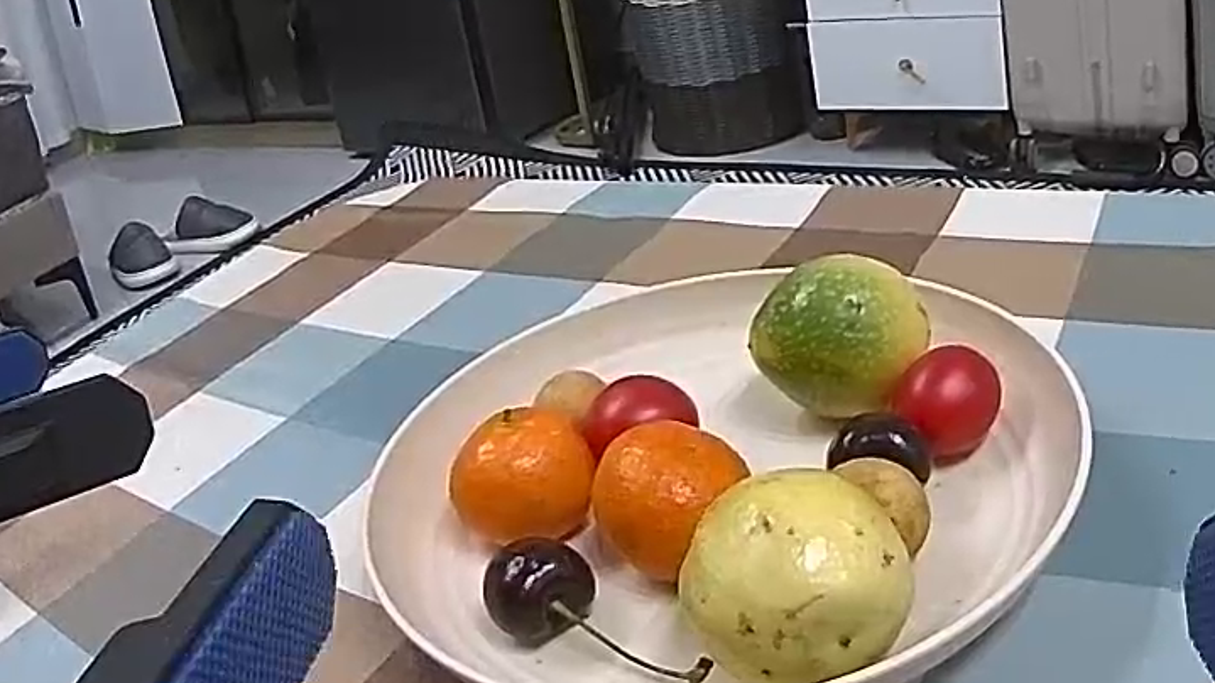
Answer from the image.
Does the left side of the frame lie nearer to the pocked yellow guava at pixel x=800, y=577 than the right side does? no
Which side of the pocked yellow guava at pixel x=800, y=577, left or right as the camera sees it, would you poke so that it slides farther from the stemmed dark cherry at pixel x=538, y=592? left
